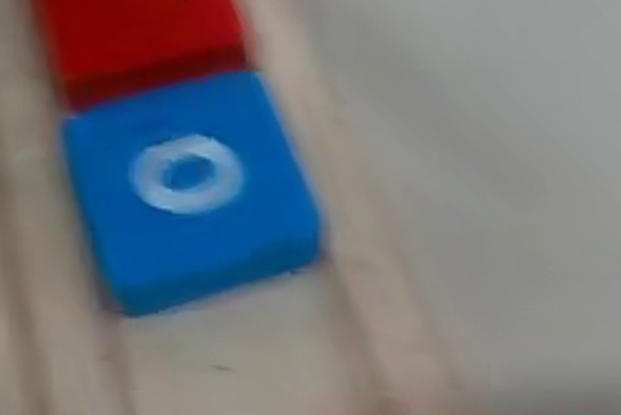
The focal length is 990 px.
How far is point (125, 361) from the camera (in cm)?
13.1
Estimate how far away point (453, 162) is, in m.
0.149
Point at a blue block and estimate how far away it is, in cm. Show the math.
Location: (194, 200)
Opposite edges: (84, 222), (293, 158)
Apparent size = √((293 - 84)² + (222 - 158)²) = 219 px
True size ≈ 3.0 cm
Depth = focal length × true size / apparent size = 990 × 3.0 / 219 = 13.6 cm
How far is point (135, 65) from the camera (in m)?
0.141
